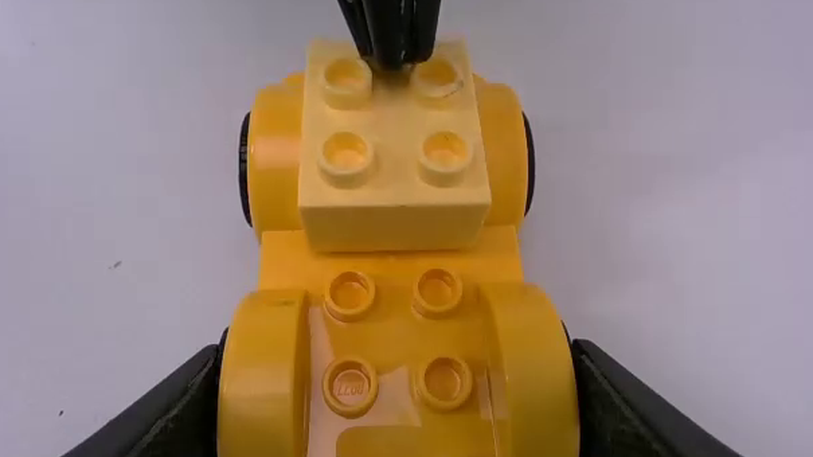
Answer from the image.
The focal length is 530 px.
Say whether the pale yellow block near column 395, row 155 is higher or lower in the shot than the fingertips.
higher
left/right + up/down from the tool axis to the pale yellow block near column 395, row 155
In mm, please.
left 1, up 38
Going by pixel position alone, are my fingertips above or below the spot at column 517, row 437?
above
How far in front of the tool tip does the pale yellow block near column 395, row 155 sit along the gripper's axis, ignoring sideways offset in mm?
12
